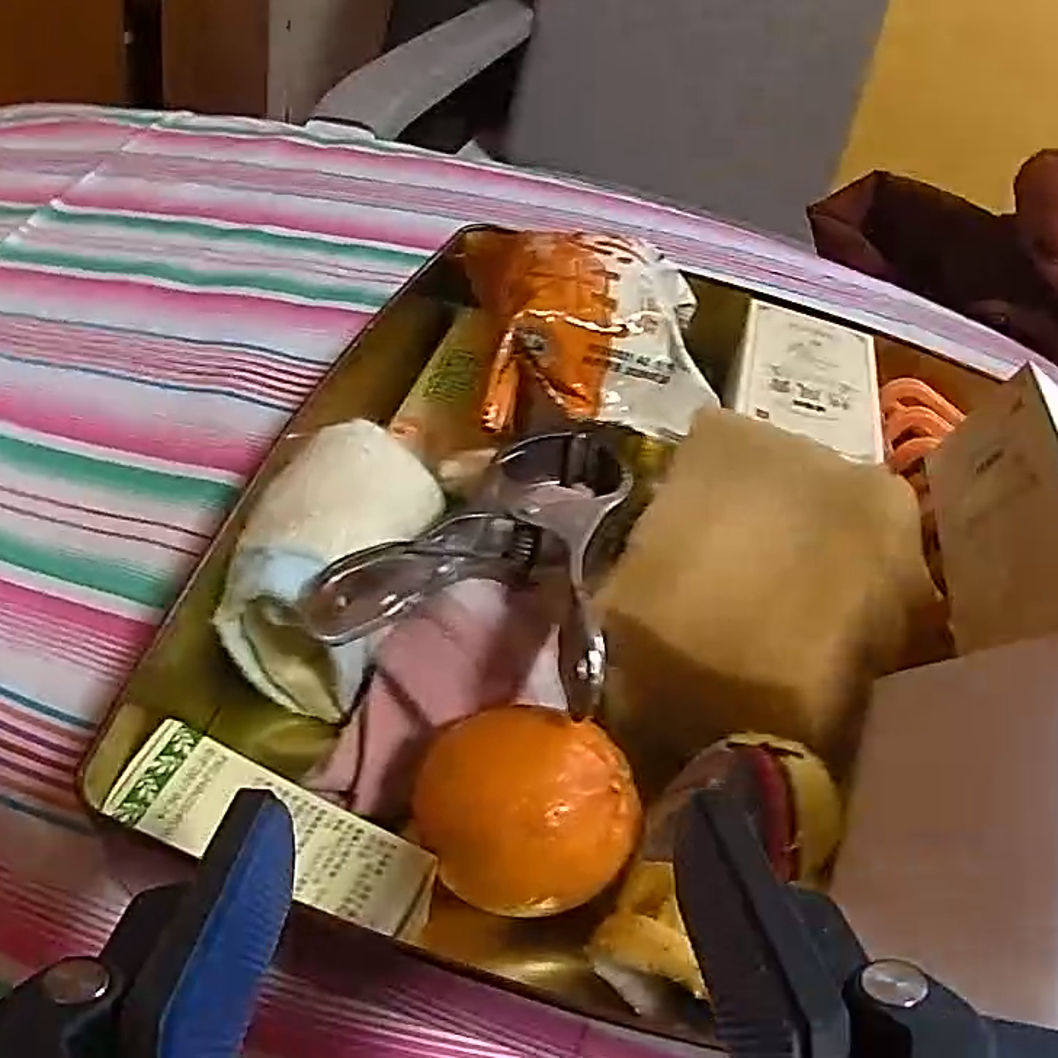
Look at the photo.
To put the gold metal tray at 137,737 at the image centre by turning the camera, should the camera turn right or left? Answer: left
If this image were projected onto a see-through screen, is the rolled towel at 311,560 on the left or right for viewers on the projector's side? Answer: left
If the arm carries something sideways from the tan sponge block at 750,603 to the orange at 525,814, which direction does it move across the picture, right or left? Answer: left
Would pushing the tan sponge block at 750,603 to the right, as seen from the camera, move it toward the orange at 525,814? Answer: no
